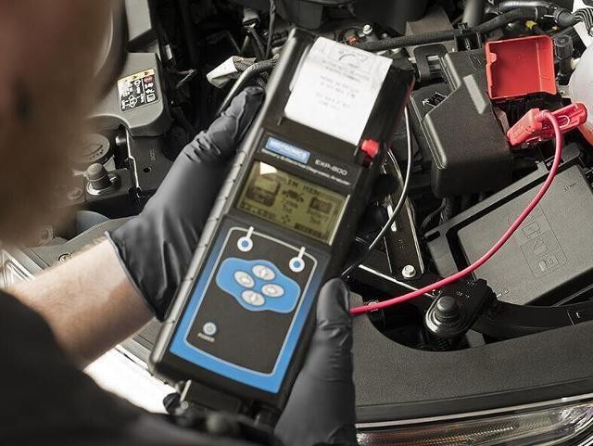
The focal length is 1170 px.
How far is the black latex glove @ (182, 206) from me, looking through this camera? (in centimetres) 93.9 cm
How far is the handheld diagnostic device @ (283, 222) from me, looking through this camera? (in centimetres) 86.3 cm
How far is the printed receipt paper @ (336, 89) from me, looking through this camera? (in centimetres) 87.6 cm
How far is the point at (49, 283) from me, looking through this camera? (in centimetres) 93.4 cm
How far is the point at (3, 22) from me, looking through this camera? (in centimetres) 61.3 cm
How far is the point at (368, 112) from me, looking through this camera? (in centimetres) 87.8 cm
